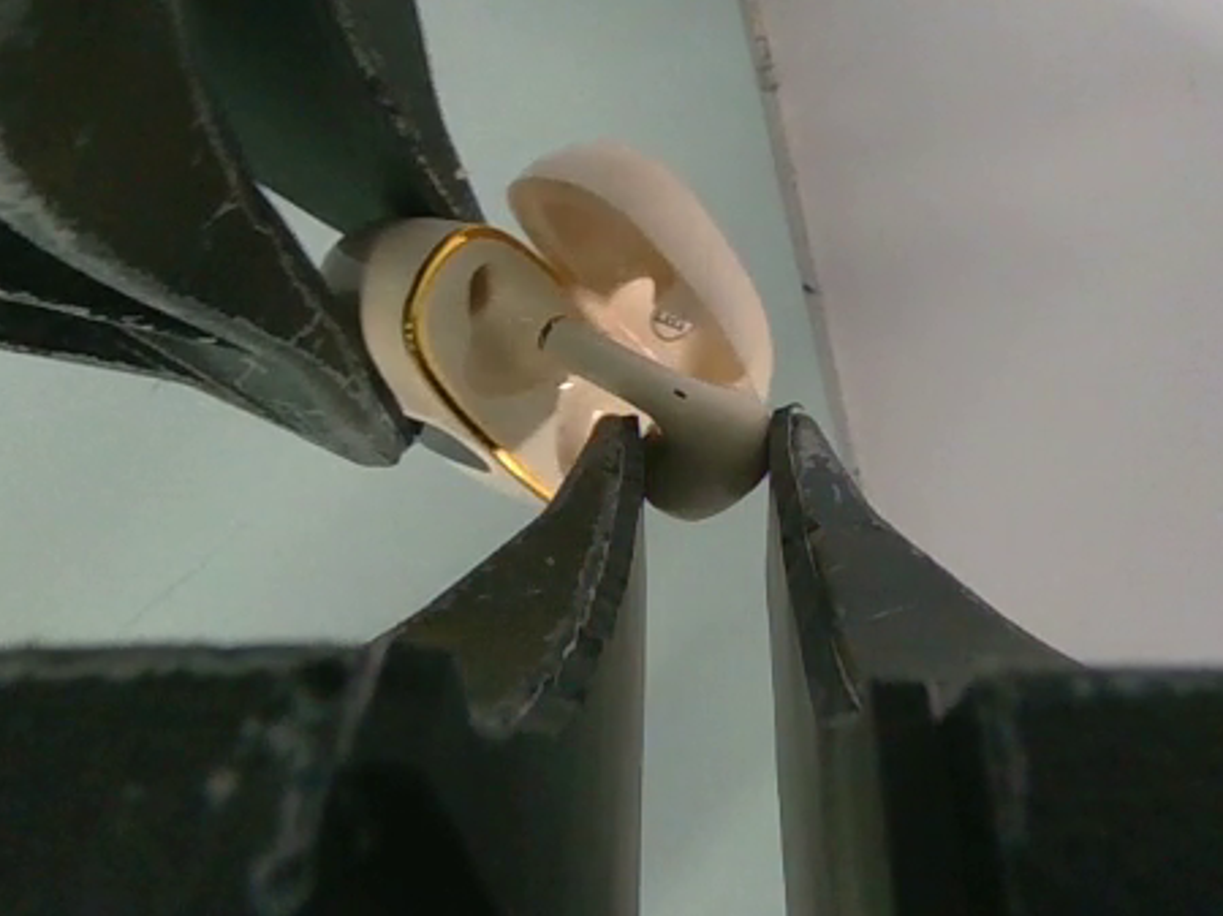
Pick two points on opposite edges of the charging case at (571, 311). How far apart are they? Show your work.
True size ≈ 4.8 cm
Edges: (394, 395), (726, 240)
Size in pixels = √((726 − 394)² + (395 − 240)²) = 366 px
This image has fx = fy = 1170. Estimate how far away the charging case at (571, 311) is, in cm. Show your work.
Depth = focal length × true size ÷ size in pixels = 1170 × 4.8 ÷ 366 = 15.3 cm
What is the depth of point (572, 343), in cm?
14.4
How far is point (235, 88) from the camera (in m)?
0.14
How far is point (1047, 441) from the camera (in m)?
0.66
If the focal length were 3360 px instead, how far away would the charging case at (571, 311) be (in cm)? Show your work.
Depth = focal length × true size ÷ size in pixels = 3360 × 4.8 ÷ 366 = 44.1 cm
